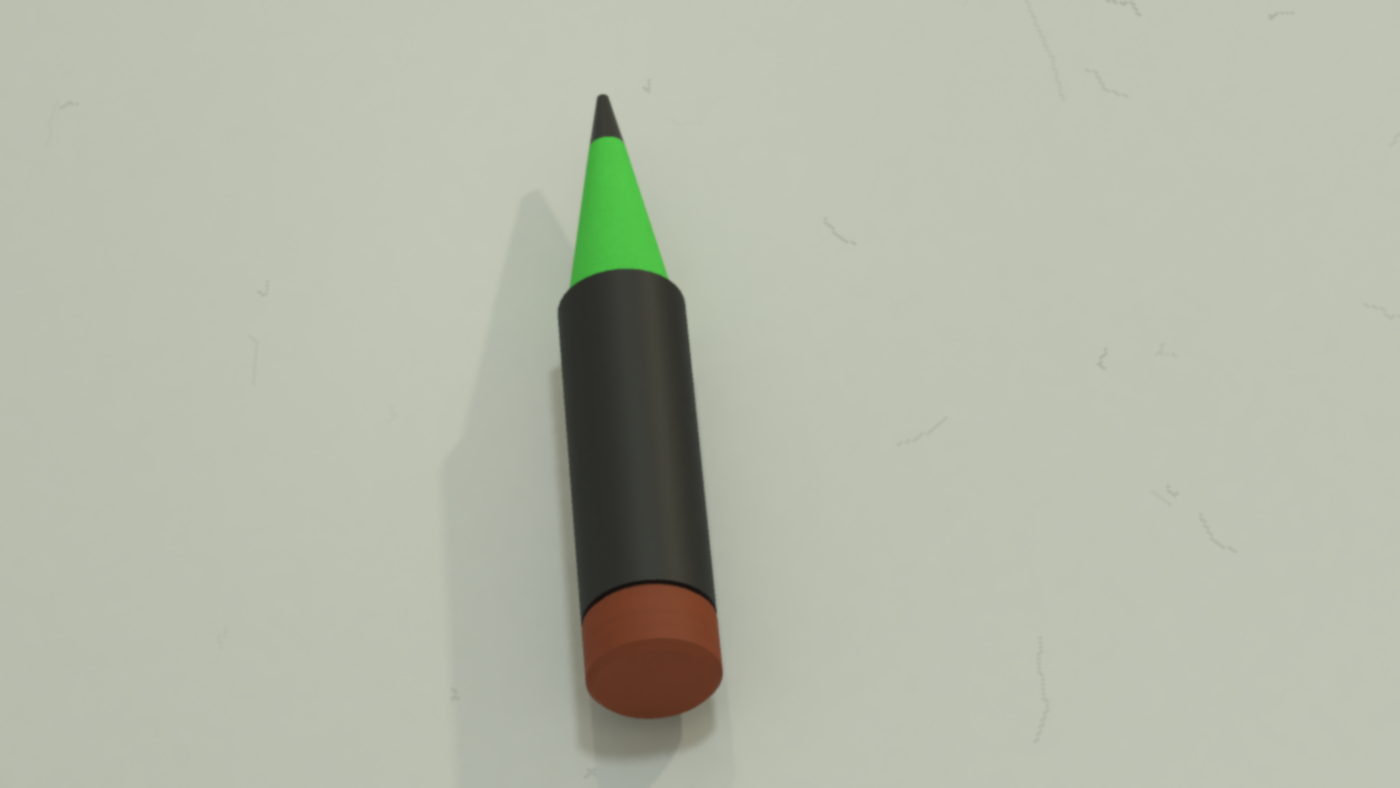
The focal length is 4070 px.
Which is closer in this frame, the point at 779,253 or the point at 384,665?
the point at 384,665

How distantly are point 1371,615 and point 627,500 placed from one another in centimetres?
9.8

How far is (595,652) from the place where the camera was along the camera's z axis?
1.680 feet

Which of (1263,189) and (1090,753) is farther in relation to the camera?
(1263,189)

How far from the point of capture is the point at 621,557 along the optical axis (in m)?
0.52

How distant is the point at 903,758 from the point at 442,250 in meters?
0.11

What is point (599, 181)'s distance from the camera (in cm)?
56.2

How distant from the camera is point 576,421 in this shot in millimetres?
535

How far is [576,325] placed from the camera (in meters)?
0.54

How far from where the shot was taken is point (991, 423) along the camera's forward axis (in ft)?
1.80

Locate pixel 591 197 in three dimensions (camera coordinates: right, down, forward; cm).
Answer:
(-1.5, -2.7, 56.1)

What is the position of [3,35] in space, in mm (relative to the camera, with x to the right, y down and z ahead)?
(-103, -53, 602)

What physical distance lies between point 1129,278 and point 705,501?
74 mm

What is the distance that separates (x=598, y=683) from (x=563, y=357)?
0.05 m

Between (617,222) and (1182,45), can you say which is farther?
(1182,45)

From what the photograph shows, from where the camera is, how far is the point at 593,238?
0.55 meters

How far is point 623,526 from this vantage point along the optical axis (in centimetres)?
52.0
